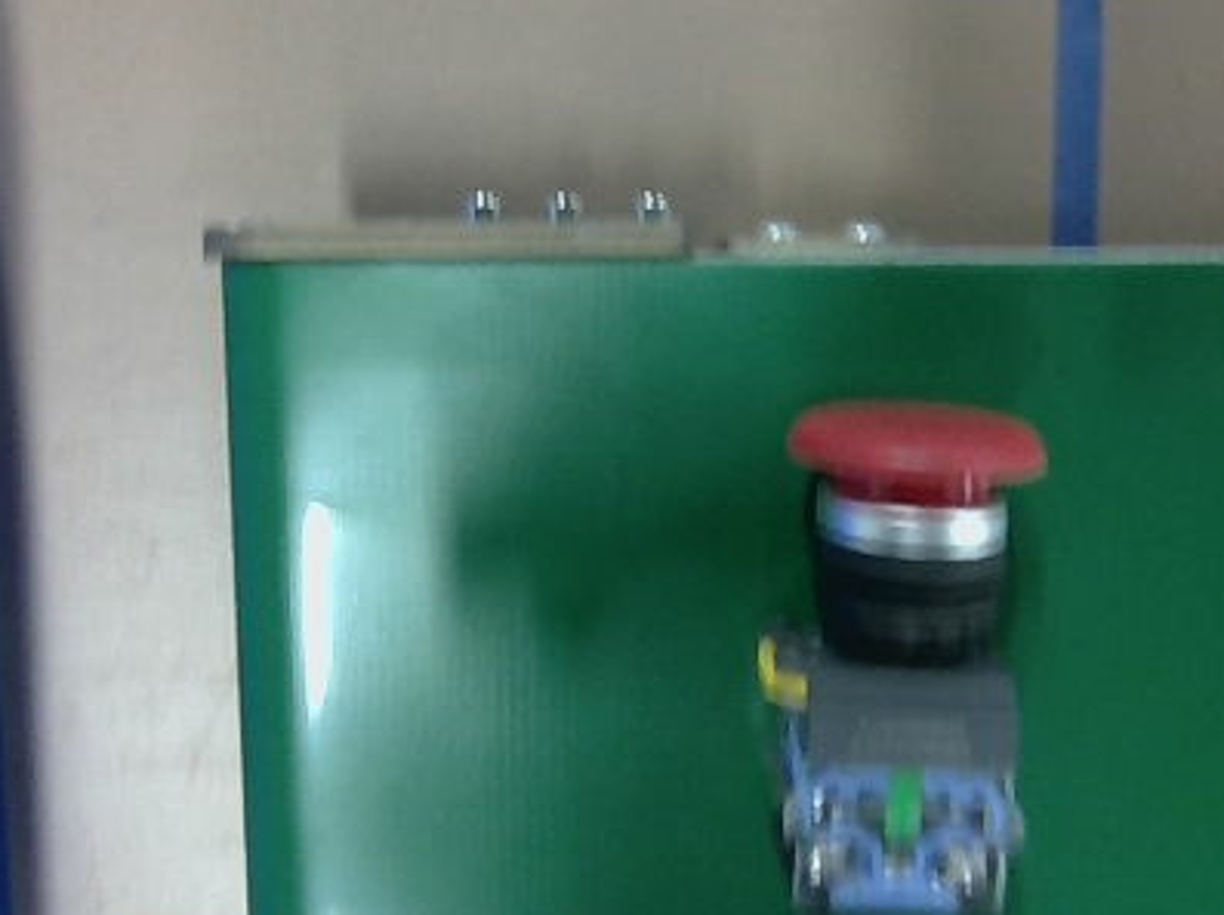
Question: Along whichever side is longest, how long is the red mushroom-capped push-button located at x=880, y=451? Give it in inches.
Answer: approximately 1.7 inches

